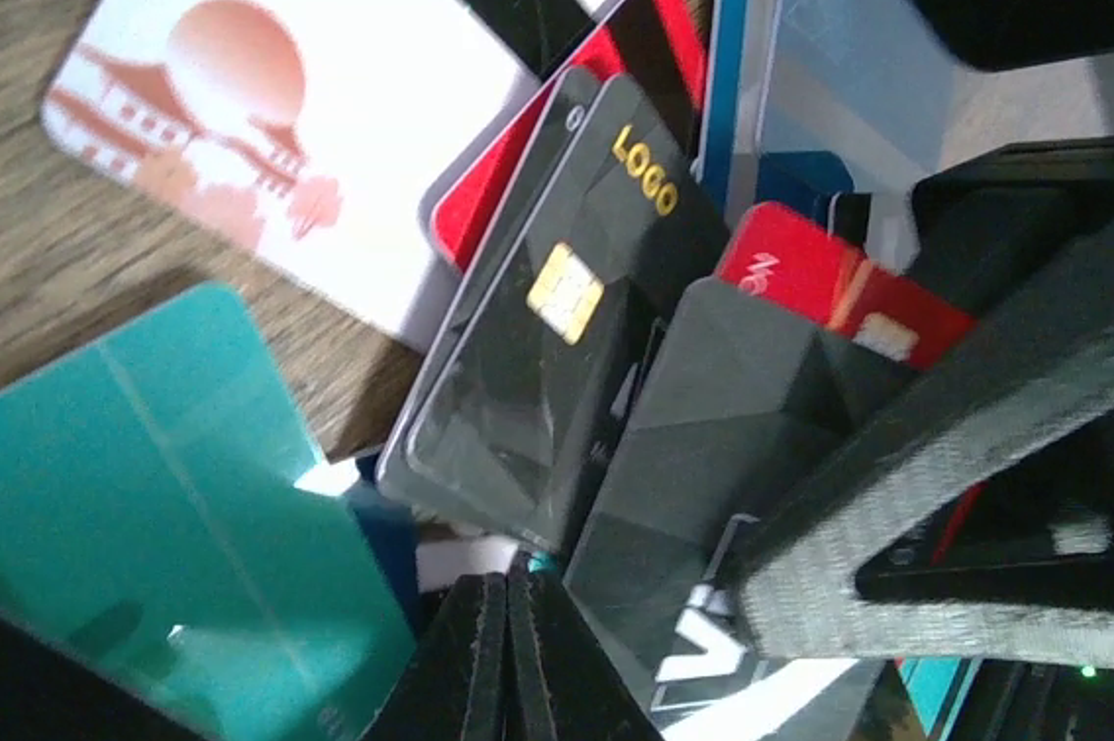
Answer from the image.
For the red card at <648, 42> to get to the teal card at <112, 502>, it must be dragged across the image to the left.
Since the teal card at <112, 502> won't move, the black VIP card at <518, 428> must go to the left in the image to meet it.
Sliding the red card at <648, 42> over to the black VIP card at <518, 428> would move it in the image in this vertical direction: down.
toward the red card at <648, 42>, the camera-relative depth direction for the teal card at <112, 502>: farther
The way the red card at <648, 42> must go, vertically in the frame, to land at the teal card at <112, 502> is down.
